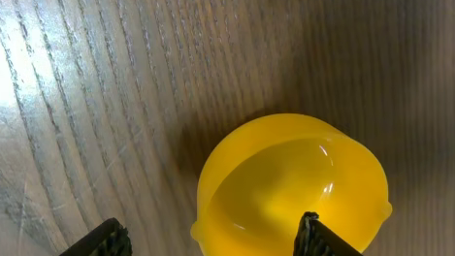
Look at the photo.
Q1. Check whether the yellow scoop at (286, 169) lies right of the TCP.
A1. Yep

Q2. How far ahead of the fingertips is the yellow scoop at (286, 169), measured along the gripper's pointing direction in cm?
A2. Around 3.4 cm forward.

